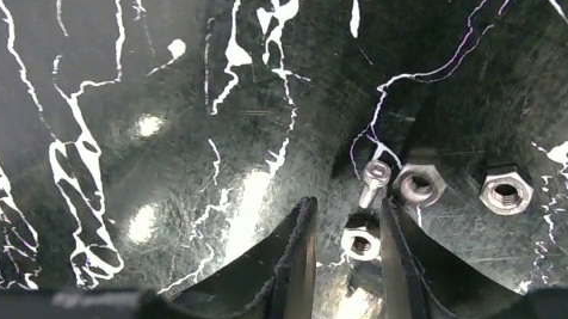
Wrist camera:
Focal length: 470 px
- After a quarter turn counterclockwise, is the hex nut seen at <506, 195> below or above the tiny silvery screw seen at <376, 176>?
- Above.
- Is a small rightward camera yaw a good way to centre the tiny silvery screw seen at <376, 176>?
- Yes.
- Which answer, left or right, is the true side of the gripper where the hex nut seen at <506, 195> sits in the camera view?
- Right.
